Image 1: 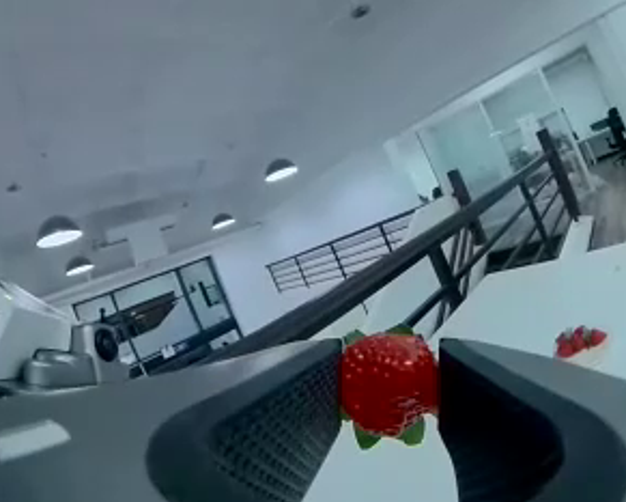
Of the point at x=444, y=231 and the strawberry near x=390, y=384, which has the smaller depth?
strawberry near x=390, y=384

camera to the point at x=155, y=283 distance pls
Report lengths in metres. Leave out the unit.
6.65

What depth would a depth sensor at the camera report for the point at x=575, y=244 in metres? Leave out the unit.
2.37

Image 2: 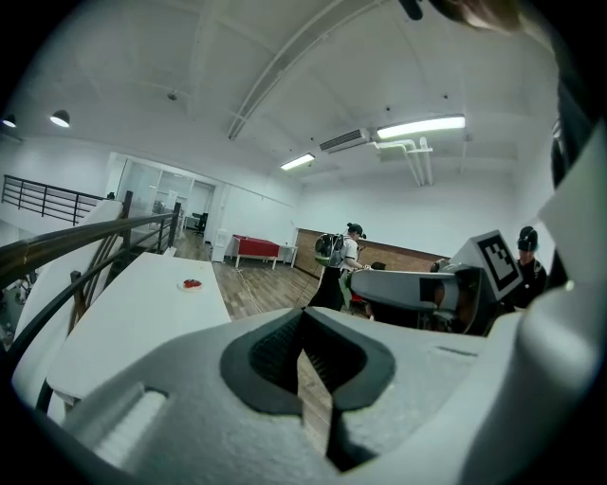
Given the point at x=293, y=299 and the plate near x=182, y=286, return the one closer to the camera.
plate near x=182, y=286

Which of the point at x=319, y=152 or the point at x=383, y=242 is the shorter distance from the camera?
point at x=383, y=242

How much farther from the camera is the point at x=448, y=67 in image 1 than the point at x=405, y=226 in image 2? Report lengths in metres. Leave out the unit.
0.93

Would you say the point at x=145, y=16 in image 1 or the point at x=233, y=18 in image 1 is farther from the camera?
point at x=233, y=18 in image 1

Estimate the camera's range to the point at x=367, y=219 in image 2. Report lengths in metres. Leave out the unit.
3.22

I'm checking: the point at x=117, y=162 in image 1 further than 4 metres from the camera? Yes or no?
yes

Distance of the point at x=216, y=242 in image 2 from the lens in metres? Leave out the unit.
3.38

